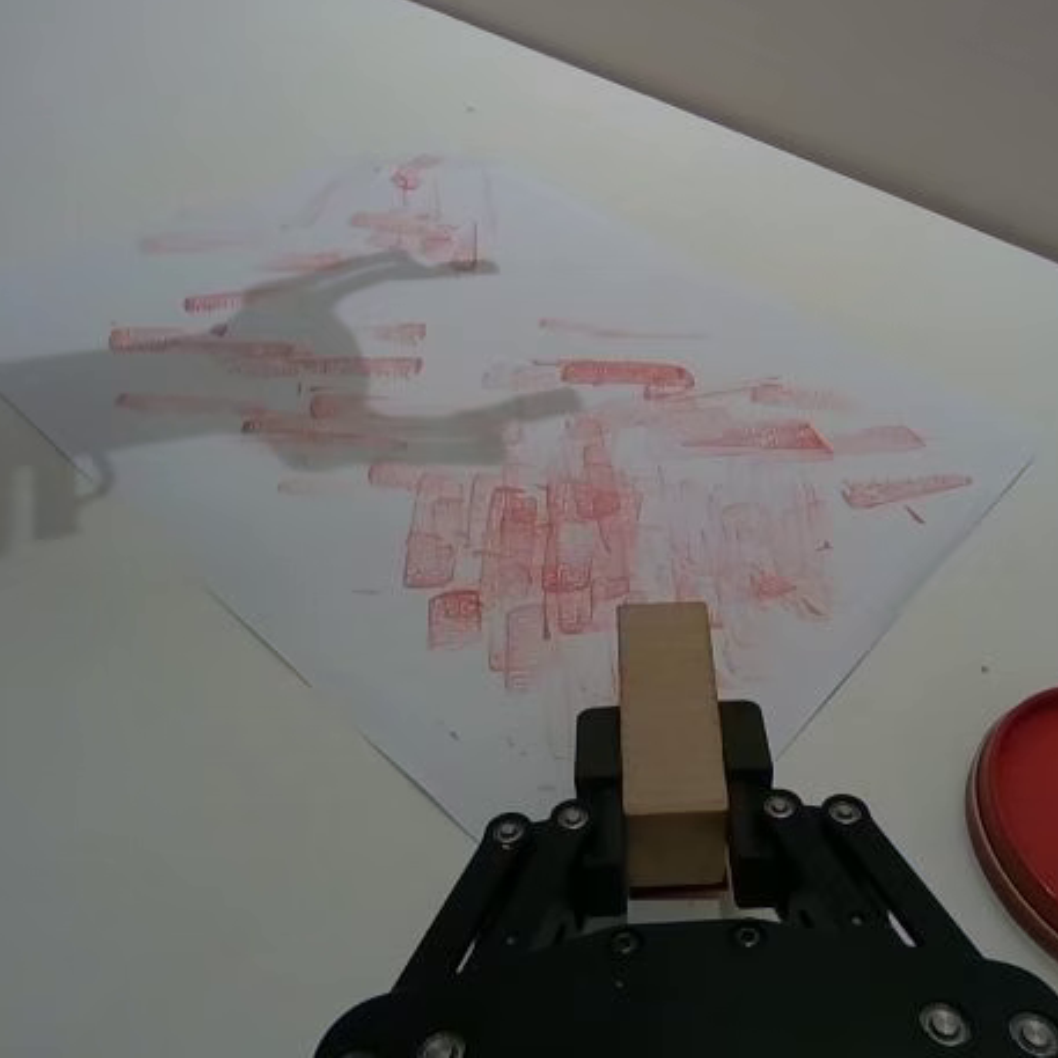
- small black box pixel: Not found.
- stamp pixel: (670, 691)
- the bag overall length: No bag in view.
